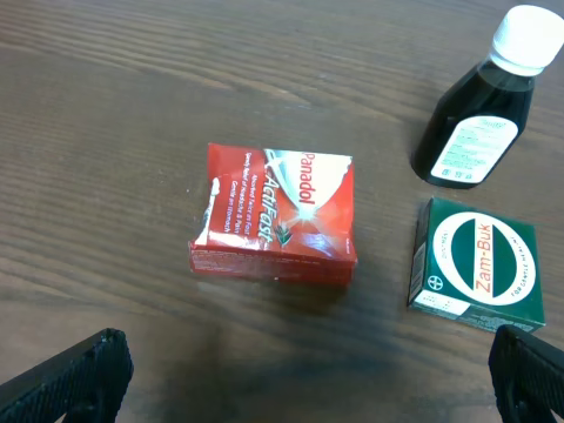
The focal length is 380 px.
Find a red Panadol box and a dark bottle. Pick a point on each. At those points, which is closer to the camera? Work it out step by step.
Red Panadol box: at (276, 234), depth ≈ 19.2 cm
Dark bottle: at (477, 123), depth ≈ 21.4 cm
Comparison: 19.2 < 21.4
Answer: red Panadol box
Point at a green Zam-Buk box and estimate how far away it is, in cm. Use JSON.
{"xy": [475, 275], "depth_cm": 19.7}
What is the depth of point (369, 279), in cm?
21.9
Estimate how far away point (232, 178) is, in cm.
20.5
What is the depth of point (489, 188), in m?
0.266
